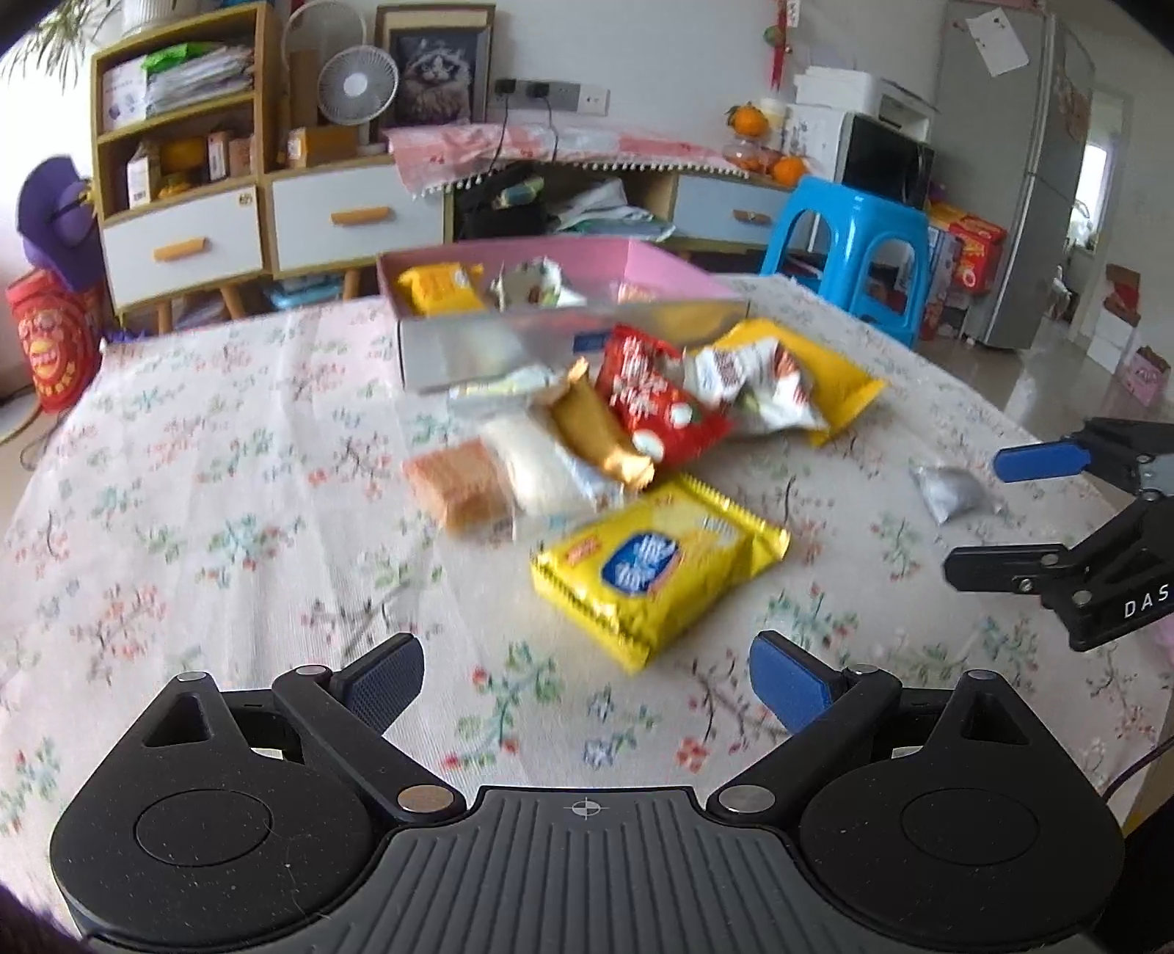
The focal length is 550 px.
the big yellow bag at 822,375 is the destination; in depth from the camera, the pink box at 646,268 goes closer
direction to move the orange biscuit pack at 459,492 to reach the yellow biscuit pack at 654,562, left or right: right
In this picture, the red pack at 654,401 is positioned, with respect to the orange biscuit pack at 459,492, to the right.
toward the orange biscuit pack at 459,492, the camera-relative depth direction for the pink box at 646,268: closer
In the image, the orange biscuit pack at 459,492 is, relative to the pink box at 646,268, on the left.
